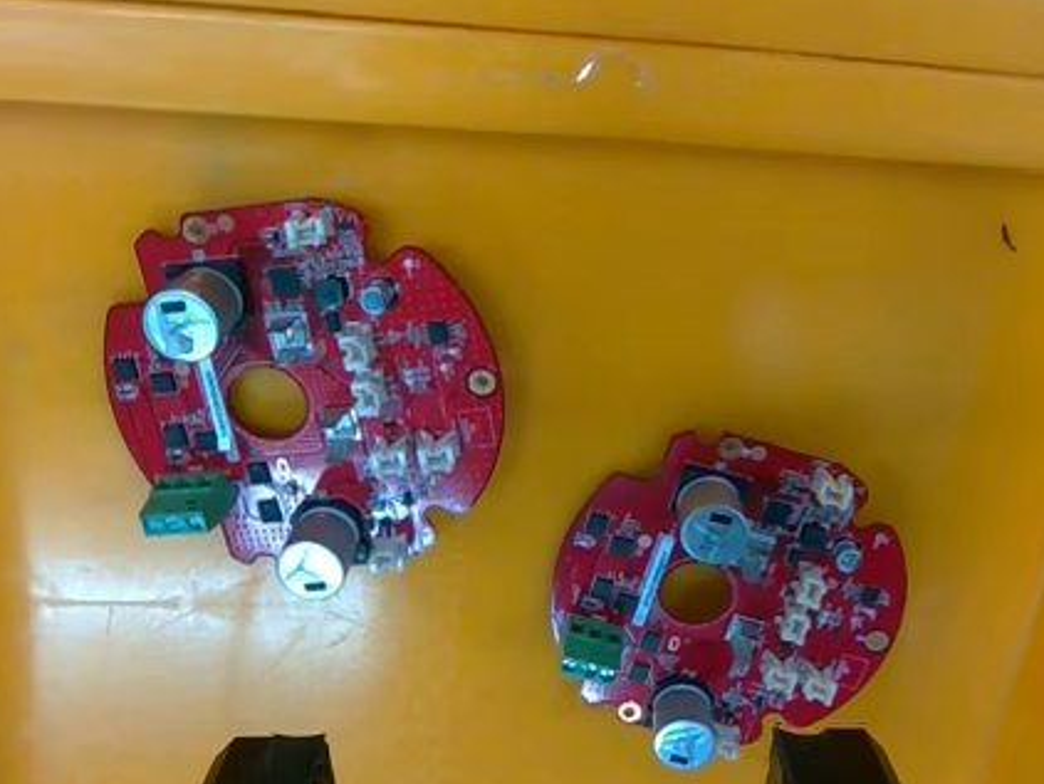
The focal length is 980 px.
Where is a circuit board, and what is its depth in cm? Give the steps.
Location: (402, 392)
Edges: (107, 383), (500, 383)
Apparent span = 500 - 107 = 393 px
True span: about 9.0 cm
Distance = focal length * true span / apparent span = 980 * 9.0 / 393 = 22.4 cm
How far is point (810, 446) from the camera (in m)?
0.251
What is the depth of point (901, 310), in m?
0.239
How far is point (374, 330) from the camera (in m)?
0.213
